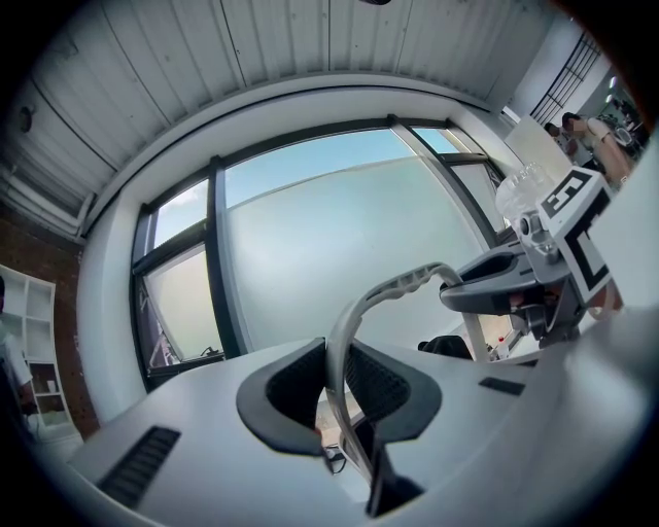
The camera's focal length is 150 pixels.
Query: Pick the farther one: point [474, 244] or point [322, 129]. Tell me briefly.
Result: Farther: point [322, 129]
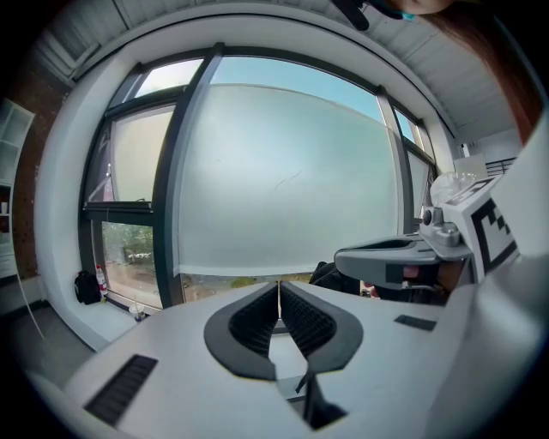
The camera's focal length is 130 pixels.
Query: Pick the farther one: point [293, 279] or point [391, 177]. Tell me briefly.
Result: Farther: point [391, 177]
